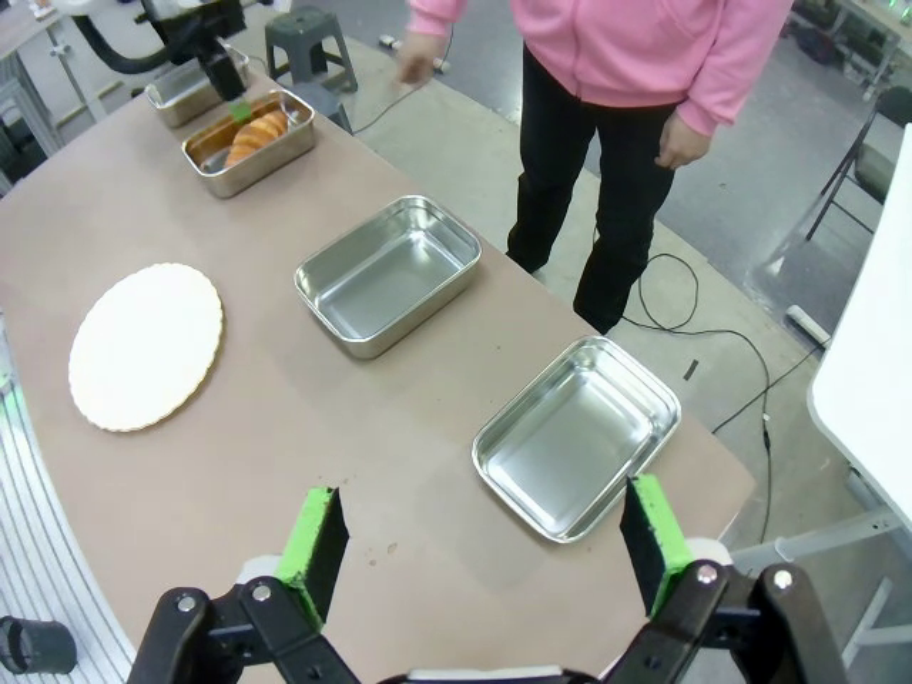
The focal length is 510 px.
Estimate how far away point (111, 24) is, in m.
2.644
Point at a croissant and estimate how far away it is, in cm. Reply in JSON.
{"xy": [271, 127], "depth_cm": 66.9}
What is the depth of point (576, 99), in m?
0.935
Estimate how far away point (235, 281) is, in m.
0.589
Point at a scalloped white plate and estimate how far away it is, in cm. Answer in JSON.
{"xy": [147, 341], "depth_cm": 54.1}
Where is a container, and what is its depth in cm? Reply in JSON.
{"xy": [388, 274], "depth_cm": 59.2}
